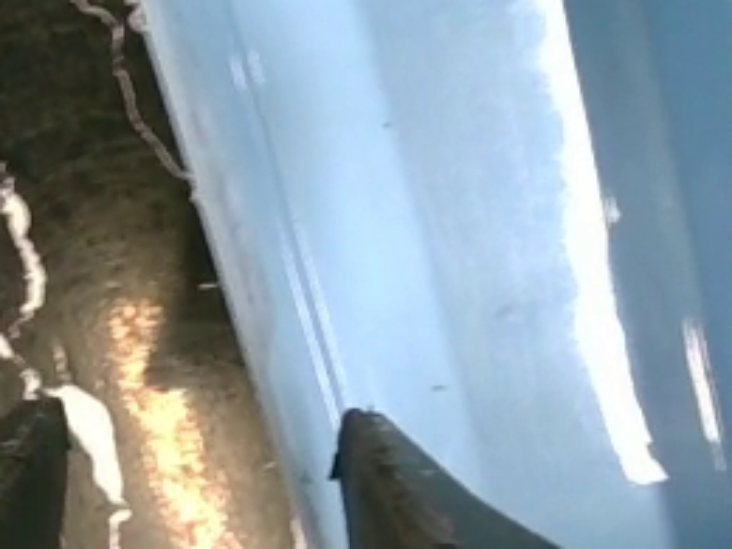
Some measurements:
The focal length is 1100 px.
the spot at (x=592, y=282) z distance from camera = 0.208m.
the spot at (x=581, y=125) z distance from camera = 0.200m.
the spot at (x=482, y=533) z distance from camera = 0.100m.
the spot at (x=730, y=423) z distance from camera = 0.212m.
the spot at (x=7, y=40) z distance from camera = 0.208m.
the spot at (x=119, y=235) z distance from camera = 0.215m.
